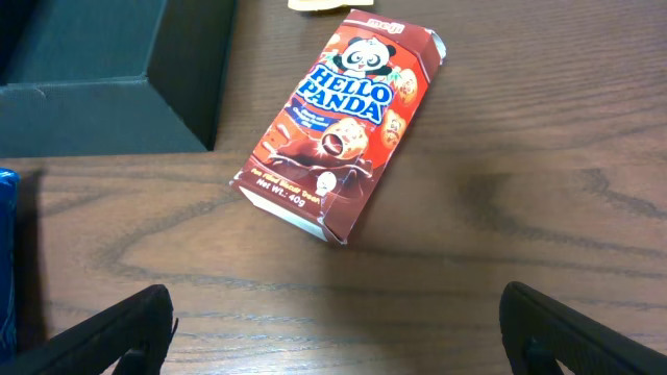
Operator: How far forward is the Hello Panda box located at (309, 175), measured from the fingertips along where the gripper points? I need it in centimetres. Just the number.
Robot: 9.2
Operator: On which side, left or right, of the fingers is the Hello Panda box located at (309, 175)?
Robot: left
